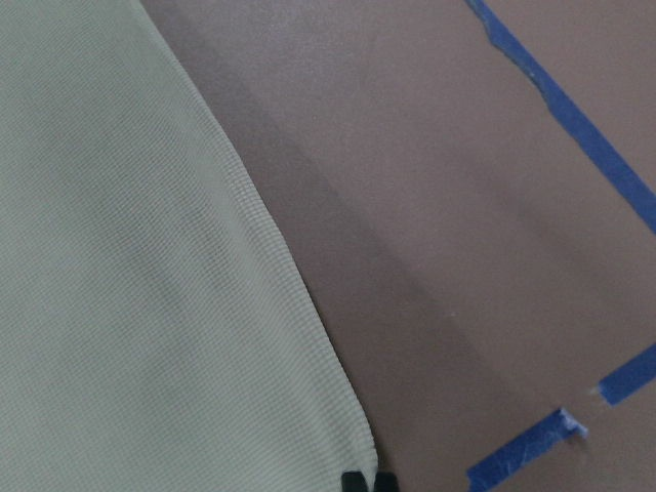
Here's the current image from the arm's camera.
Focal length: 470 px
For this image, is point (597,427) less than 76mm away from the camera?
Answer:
No.
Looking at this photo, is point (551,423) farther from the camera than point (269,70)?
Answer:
No.
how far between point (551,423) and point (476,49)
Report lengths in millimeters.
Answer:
157mm.
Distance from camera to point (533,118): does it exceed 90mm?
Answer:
Yes.
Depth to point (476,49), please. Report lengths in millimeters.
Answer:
207mm.
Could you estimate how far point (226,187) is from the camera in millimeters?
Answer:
207mm.
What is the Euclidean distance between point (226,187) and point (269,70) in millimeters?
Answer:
60mm.
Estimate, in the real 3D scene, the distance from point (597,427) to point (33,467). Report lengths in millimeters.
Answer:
231mm.
